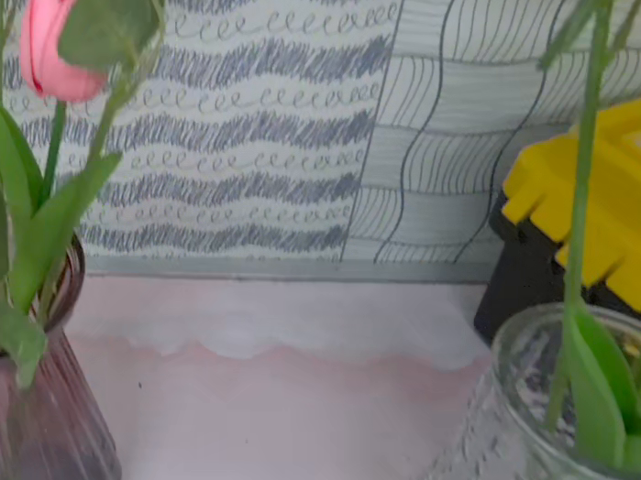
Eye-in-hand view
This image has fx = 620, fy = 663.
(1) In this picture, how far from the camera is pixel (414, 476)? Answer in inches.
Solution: about 18.2 in
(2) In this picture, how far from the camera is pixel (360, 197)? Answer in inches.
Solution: about 22.5 in
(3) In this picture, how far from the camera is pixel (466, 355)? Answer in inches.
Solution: about 21.5 in
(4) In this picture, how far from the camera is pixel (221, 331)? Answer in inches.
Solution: about 20.5 in
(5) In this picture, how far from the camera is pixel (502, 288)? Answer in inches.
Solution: about 20.4 in
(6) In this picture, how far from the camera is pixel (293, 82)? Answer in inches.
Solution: about 19.2 in
